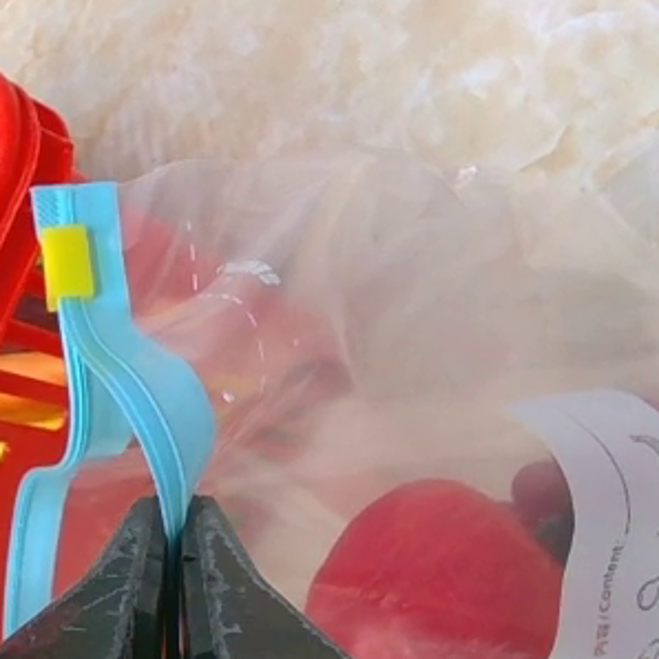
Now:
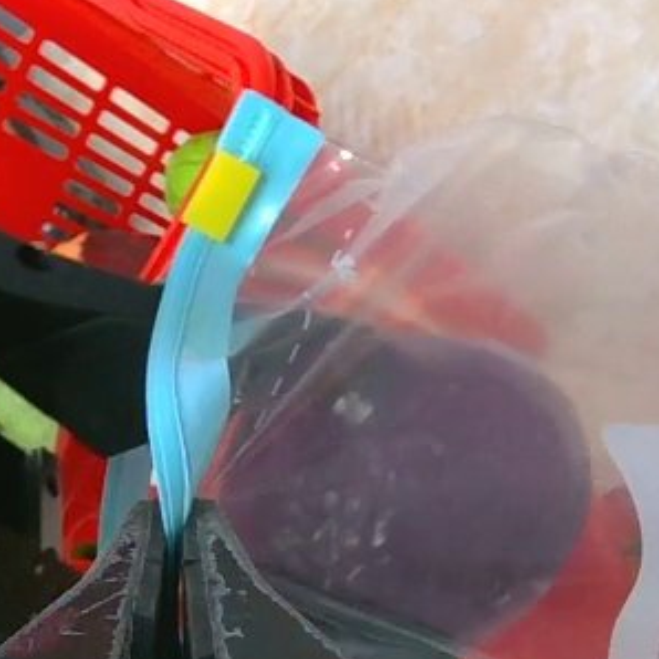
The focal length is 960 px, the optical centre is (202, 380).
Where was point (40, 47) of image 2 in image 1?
out of view
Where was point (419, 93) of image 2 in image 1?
[205, 109]
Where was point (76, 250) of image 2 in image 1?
out of view
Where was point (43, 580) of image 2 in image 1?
moved
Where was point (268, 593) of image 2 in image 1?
on the gripper
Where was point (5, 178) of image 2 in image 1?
out of view
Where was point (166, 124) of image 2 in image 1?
out of view
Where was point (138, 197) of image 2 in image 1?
out of view
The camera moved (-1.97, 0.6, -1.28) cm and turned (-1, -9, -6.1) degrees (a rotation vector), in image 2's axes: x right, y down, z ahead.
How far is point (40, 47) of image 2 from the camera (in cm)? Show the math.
Match in image 1: out of view, so can't triangulate
Depth ~ 51.5 cm
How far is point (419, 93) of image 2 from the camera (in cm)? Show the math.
Match in image 1: (205, 109)
Lens distortion: small
Corrected for the turn = (205, 109) rotated by (1, 9, 6.1) degrees = (388, 97)
Parallax in x = 388 - 419 = -31 px
Pixels from centre = 388 - 202 = 186 px
Depth = (focal length * move right - pixels from centre * move ahead) / parallax = (960 * (-1.97) - 186 * (-1.28)) / (-31) = (-1891.2 - (-238.08)) / (-31) = -1653.12 / (-31) = 53.3 cm
